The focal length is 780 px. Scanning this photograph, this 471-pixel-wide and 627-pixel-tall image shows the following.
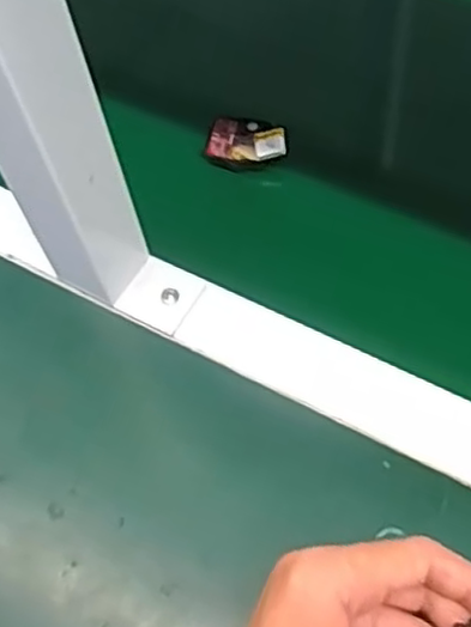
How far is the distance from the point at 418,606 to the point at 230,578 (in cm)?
9.2

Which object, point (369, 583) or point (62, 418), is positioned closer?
point (369, 583)

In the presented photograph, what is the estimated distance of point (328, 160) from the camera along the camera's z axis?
0.788 m

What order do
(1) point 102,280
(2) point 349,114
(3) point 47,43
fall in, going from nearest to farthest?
(3) point 47,43
(1) point 102,280
(2) point 349,114

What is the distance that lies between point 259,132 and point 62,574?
27.6 centimetres

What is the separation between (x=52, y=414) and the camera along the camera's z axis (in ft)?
1.399

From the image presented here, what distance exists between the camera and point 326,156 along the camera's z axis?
2.550ft

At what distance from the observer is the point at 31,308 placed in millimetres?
455

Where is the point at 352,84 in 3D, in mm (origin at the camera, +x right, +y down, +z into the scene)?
(116, -227, 747)

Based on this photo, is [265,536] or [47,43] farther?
[265,536]

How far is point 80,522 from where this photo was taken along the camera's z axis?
40.0cm

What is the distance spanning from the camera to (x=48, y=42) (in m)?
0.301

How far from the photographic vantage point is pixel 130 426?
0.419 m

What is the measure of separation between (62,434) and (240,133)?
0.219 m

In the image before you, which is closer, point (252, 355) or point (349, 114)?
point (252, 355)

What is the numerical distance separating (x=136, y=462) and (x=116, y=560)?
1.84 inches

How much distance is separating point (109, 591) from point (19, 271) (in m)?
0.187

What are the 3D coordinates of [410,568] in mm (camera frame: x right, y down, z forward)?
(69, 100, 317)

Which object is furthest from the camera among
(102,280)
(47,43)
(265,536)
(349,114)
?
(349,114)

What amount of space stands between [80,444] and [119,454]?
21mm

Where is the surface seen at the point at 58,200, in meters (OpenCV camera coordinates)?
(-0.083, -0.053, 0.365)

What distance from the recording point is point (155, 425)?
41.6cm

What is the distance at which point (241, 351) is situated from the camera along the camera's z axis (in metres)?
0.438
